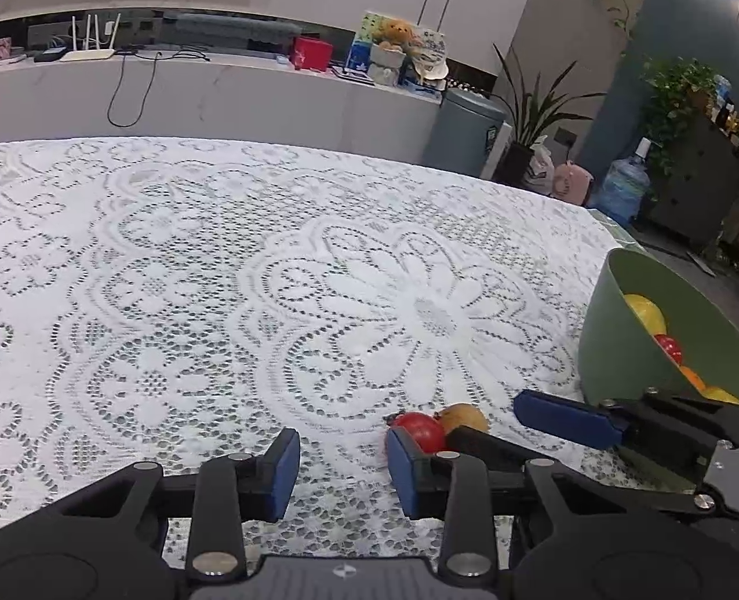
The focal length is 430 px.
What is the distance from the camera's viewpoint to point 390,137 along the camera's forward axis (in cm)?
169.6

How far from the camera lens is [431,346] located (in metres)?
0.26

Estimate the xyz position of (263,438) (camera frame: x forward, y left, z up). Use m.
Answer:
(0.180, 0.047, -0.061)

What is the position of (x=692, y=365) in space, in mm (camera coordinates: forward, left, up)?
(306, -293, -51)

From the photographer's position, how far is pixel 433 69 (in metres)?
1.71

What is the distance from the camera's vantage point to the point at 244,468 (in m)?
0.10

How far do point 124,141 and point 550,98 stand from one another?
1947 mm

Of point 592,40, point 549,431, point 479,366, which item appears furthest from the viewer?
point 592,40

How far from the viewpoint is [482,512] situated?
0.07 metres

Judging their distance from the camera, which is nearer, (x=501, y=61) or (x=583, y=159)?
(x=501, y=61)

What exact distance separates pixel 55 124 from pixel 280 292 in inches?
61.98

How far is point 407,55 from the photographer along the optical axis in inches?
65.74

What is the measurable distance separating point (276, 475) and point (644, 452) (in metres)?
0.15

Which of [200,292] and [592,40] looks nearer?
[200,292]

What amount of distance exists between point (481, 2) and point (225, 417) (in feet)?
6.93

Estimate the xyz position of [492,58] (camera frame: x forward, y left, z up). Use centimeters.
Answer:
(181.9, -61.2, 118.8)

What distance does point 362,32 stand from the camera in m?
1.59

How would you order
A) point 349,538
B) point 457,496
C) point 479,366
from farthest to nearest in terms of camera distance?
1. point 479,366
2. point 349,538
3. point 457,496

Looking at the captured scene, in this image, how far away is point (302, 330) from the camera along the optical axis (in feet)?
0.79

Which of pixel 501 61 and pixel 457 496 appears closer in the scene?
pixel 457 496

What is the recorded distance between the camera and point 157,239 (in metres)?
0.27

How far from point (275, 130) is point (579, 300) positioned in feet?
4.70

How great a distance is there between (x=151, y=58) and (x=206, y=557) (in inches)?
64.41
